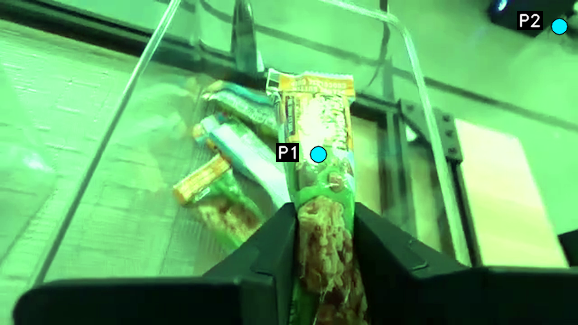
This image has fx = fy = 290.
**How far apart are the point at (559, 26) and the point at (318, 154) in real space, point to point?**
approx. 400.0 cm

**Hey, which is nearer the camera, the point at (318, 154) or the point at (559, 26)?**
the point at (318, 154)

